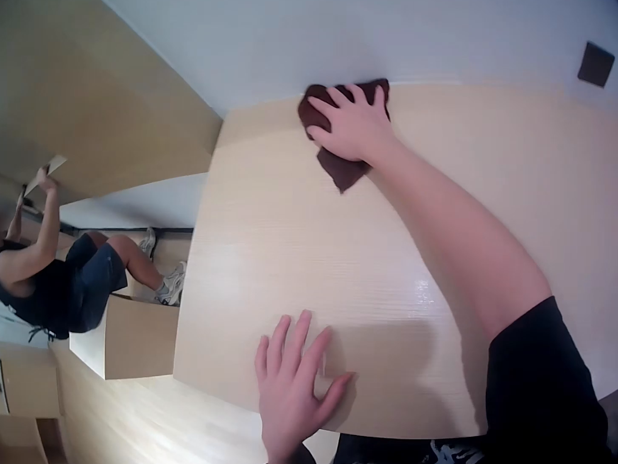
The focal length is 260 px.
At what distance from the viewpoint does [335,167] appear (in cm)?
33.5

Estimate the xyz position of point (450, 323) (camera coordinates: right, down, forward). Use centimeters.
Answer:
(15.6, 9.9, 24.2)

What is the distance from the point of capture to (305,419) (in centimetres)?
22.0

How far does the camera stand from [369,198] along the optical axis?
314 millimetres

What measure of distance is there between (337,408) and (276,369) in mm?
84

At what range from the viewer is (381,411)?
0.749 ft

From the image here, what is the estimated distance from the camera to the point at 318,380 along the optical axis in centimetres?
26.4

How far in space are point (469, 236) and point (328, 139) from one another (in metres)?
0.223

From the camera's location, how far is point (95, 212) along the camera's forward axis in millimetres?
1482

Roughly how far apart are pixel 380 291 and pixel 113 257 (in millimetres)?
1016

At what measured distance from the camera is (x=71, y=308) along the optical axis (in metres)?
0.651

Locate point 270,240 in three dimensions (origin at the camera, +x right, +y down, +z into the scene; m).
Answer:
(-0.050, 0.012, 0.335)

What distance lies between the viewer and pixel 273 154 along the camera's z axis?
37.3 centimetres

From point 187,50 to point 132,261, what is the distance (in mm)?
933

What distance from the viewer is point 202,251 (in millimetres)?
359

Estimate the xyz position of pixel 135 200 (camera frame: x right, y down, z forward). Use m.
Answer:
(-0.997, -0.182, 1.259)

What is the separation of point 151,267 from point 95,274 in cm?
36.8

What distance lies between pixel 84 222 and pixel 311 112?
228.4cm
